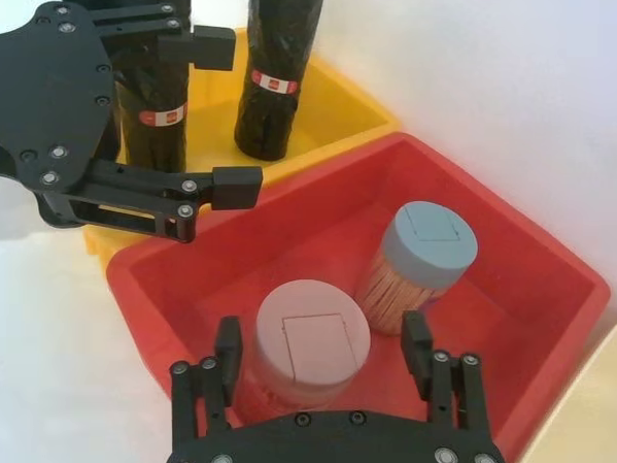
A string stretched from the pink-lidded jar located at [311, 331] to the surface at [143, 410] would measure 0.113 m.
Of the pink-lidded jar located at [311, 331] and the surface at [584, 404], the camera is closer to the pink-lidded jar located at [311, 331].
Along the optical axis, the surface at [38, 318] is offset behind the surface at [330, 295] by 0.050 m.
